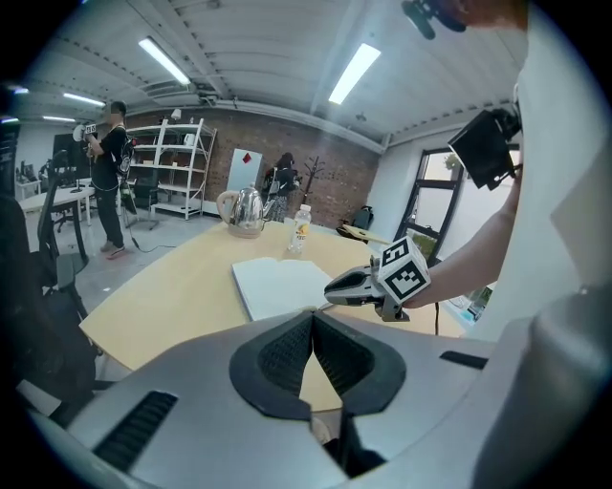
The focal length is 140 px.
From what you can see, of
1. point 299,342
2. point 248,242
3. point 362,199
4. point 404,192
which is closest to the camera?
point 299,342

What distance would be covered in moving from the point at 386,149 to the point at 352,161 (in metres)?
0.960

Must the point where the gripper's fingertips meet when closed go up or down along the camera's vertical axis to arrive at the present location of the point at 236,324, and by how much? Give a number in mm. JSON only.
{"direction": "down", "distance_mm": 96}

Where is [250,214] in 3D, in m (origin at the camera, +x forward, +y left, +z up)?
(0.595, 0.257, 0.125)

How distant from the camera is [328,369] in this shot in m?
0.084

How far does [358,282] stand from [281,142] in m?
3.489

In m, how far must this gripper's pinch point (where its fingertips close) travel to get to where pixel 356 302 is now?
0.172

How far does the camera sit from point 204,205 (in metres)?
2.940

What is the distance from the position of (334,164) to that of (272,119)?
176.1 centimetres

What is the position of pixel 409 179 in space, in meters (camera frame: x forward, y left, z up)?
(2.385, -1.981, 1.269)

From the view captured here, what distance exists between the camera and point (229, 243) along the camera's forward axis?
0.510 m

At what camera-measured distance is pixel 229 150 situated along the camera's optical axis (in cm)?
267.9

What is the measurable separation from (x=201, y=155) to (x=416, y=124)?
451.1cm

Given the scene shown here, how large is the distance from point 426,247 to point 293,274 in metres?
2.693

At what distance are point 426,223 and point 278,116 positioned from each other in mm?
3642

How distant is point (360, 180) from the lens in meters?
3.361

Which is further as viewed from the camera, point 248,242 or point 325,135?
point 325,135

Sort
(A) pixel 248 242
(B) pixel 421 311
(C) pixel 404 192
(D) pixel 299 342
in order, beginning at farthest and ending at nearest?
(C) pixel 404 192, (A) pixel 248 242, (B) pixel 421 311, (D) pixel 299 342

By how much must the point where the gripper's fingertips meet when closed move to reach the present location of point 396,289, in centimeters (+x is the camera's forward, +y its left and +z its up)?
(8.8, -12.6, -1.9)

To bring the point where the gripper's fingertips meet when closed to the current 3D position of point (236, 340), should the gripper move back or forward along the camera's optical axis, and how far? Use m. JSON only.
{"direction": "back", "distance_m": 0.046}

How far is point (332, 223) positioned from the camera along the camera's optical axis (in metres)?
3.618

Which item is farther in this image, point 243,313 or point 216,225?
point 216,225

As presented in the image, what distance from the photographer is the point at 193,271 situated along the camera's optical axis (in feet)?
1.007

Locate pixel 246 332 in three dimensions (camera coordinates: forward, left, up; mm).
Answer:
(71, 36, -52)

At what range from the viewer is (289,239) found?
2.411 feet

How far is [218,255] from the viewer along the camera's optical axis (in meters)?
0.410

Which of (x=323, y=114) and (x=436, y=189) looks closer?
(x=436, y=189)
